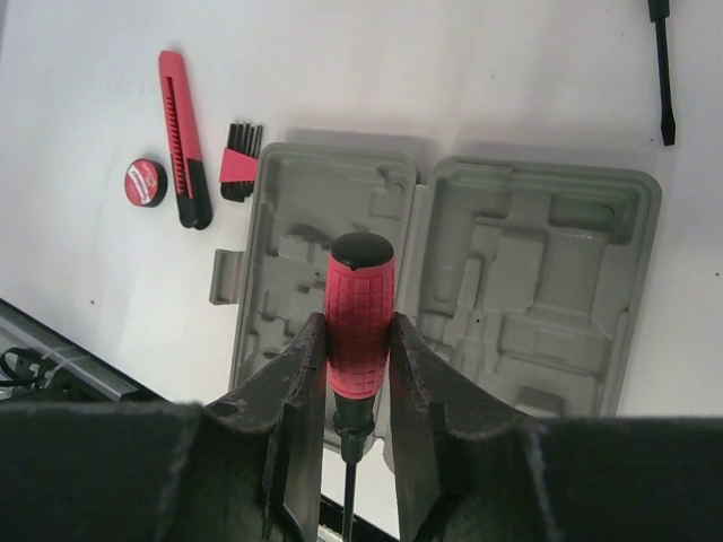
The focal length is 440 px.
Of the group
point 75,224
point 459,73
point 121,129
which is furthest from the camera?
point 75,224

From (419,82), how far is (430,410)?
0.877 feet

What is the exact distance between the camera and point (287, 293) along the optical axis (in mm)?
327

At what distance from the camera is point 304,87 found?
0.33m

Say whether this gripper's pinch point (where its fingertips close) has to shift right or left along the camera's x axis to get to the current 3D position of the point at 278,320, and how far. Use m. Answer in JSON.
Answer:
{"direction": "left", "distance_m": 0.063}

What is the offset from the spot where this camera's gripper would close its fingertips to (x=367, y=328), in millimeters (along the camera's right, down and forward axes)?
(3, 0, -17)

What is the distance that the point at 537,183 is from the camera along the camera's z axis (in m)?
0.25

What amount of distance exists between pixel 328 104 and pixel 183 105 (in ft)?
0.45

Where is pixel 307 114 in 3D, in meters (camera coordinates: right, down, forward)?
(-0.043, -0.117, 0.329)

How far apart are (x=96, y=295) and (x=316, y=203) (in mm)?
269

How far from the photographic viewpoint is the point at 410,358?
0.10 m

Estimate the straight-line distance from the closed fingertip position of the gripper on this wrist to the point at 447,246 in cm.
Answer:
14.1

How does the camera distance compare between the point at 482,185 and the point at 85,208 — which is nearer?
the point at 482,185

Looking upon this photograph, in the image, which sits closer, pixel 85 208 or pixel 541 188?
pixel 541 188

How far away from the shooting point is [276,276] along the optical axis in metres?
0.33

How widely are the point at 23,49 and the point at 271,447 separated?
62.5cm

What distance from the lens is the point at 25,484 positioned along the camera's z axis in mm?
31

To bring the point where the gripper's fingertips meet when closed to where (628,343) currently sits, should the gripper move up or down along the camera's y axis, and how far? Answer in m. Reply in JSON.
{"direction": "down", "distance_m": 0.021}

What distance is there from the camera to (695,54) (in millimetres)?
229

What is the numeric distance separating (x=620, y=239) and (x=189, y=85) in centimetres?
35.3

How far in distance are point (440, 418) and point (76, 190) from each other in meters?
0.50

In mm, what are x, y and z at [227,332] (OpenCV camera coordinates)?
(-114, 51, 365)

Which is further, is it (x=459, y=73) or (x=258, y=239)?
(x=258, y=239)

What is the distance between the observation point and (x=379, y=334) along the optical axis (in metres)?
0.14

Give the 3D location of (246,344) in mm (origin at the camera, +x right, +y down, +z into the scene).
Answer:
(-91, 57, 339)

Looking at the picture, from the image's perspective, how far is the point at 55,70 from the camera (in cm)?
45.6

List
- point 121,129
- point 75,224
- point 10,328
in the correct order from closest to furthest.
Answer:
1. point 121,129
2. point 75,224
3. point 10,328
